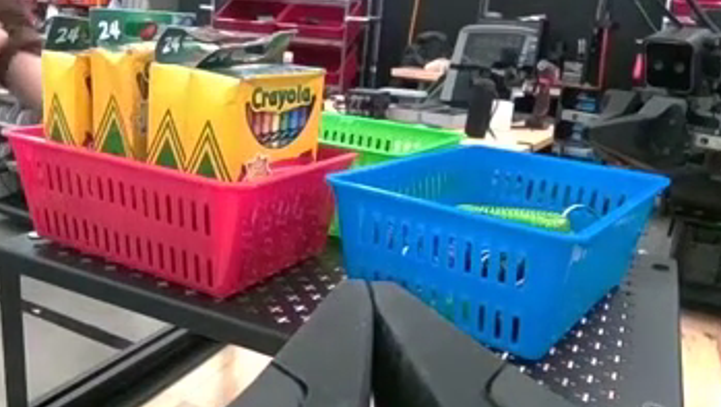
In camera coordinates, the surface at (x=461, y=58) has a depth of 3101 millimetres.
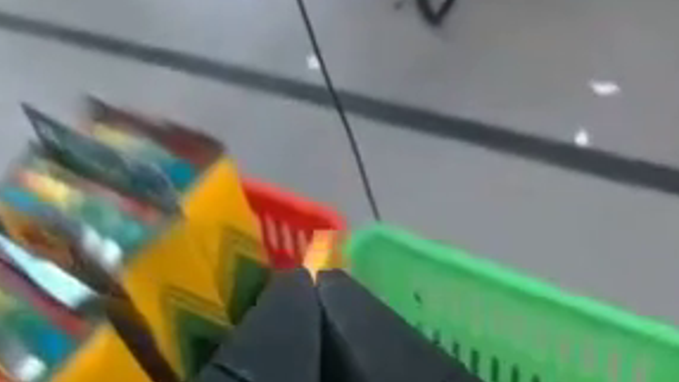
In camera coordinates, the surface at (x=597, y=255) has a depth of 1488 millimetres.
